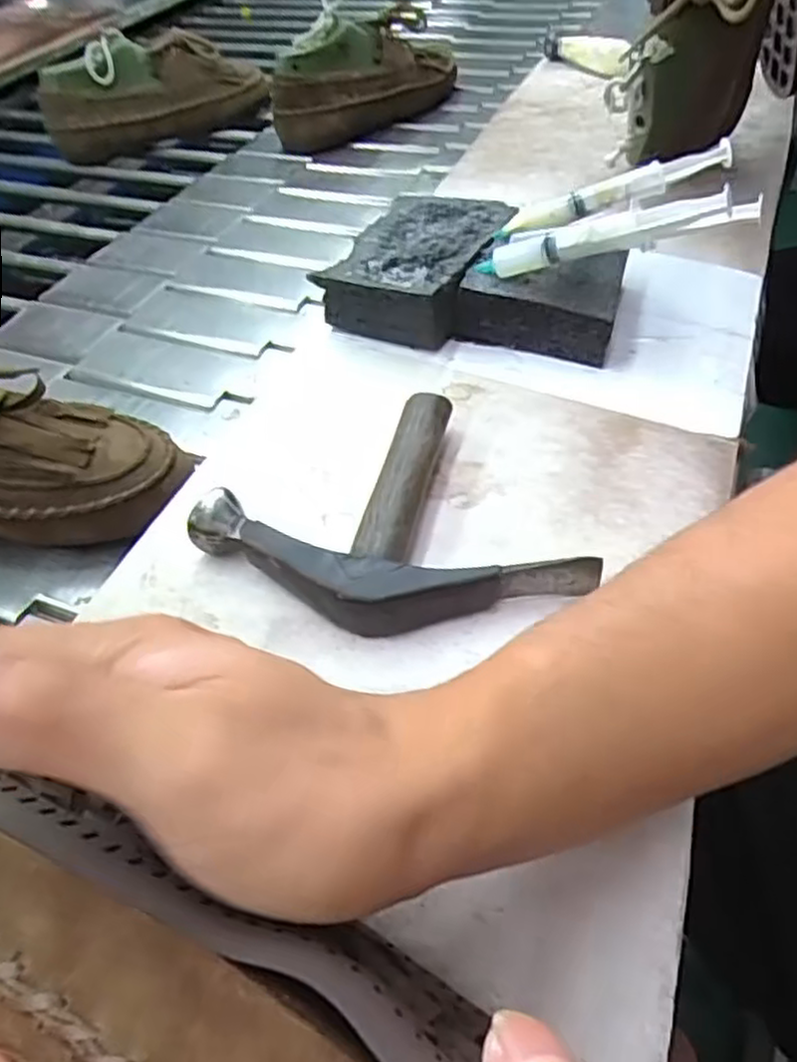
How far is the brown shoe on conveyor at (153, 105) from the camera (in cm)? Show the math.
Opposite edges: (45, 127), (259, 69)
Real size ≈ 25.2 cm
Apparent size = √((259 - 45)² + (127 - 69)²) = 222 px
Focal length ≈ 740 px
Distance from the camera = focal length · real size / apparent size = 740 · 25.2 / 222 = 84.0 cm
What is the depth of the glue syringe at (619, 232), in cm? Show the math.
Opposite edges: (475, 265), (762, 200)
Real size ≈ 15.5 cm
Apparent size = √((762 - 475)² + (265 - 200)²) = 294 px
Distance from the camera = focal length · real size / apparent size = 740 · 15.5 / 294 = 39.0 cm
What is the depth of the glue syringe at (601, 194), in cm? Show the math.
Opposite edges: (498, 232), (732, 154)
Real size ≈ 14.6 cm
Apparent size = √((732 - 498)² + (232 - 154)²) = 247 px
Distance from the camera = focal length · real size / apparent size = 740 · 14.6 / 247 = 43.7 cm
